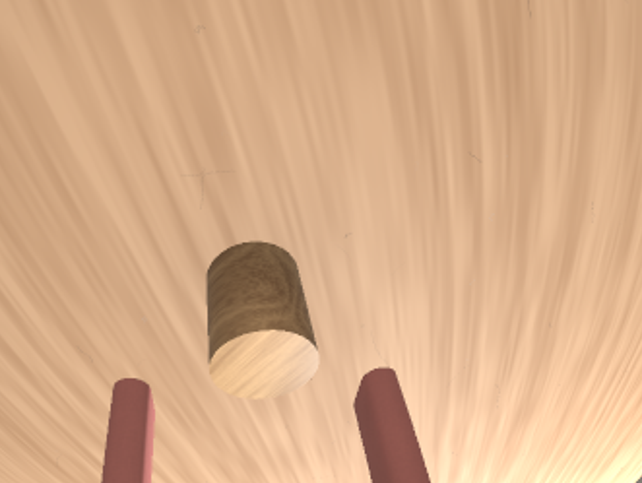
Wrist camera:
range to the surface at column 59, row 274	0.121 m
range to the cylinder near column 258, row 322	0.105 m
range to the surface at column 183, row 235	0.122 m
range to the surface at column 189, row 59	0.096 m
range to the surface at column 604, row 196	0.145 m
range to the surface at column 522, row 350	0.186 m
